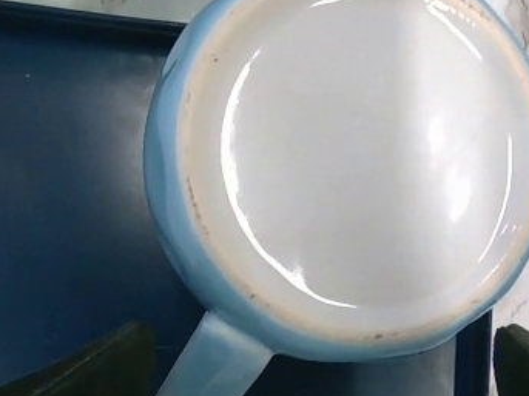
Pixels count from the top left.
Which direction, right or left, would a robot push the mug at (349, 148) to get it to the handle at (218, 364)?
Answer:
left
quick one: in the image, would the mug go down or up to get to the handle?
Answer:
down
